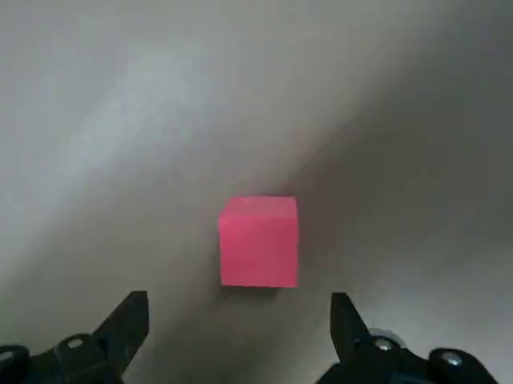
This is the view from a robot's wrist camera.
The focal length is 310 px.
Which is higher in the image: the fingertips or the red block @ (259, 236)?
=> the red block @ (259, 236)
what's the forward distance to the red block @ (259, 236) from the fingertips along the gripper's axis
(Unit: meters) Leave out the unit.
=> 0.075
